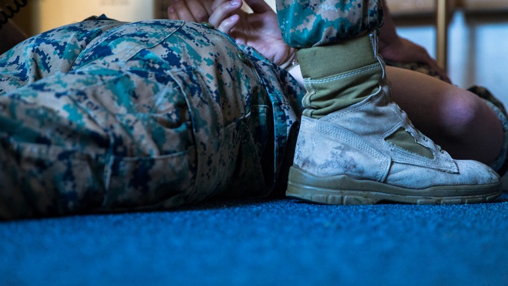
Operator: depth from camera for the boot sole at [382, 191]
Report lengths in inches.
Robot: 53.0 inches
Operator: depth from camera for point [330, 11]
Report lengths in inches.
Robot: 51.1 inches
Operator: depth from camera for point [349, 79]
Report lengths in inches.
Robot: 52.1 inches
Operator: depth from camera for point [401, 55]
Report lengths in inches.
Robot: 71.5 inches
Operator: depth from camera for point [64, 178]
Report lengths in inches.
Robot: 46.3 inches
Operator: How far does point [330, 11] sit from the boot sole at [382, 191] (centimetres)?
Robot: 26.5 centimetres
